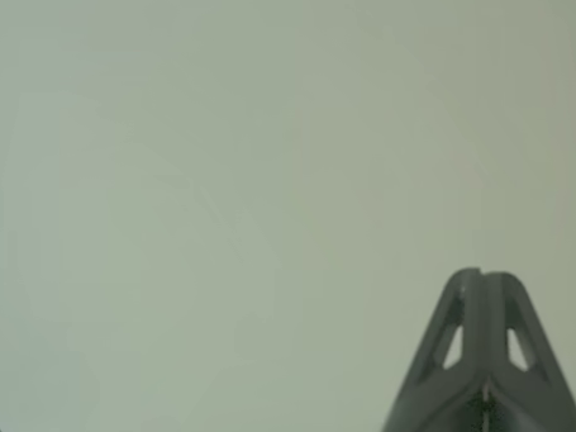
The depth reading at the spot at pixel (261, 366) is 101.3 cm.
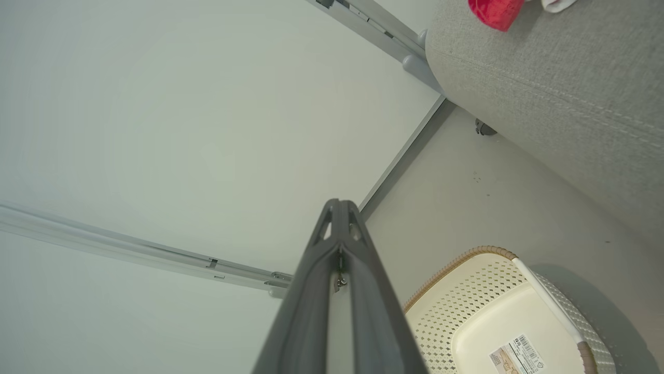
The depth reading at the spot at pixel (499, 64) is 25.8 cm.
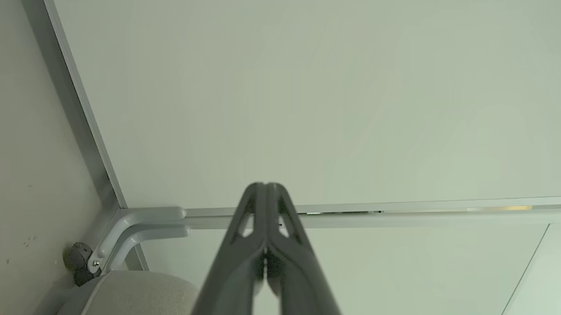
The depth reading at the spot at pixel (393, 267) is 102.8 cm.
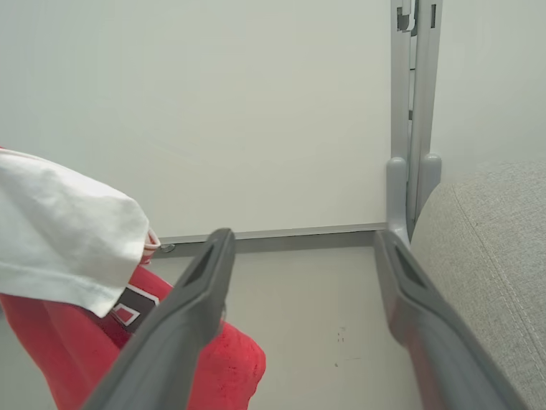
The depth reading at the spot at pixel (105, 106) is 73.0 cm.
